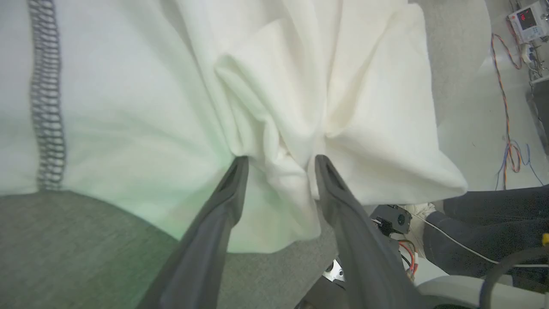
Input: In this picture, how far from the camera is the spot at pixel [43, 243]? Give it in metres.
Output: 0.074 m
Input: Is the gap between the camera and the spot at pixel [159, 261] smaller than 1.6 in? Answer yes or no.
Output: No
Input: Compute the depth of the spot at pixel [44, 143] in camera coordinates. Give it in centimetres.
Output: 7.8 cm
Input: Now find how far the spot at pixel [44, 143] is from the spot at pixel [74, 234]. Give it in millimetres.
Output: 37 mm
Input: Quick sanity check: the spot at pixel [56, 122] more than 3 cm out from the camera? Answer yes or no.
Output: Yes
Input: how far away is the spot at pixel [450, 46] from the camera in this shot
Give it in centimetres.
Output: 25.1 cm
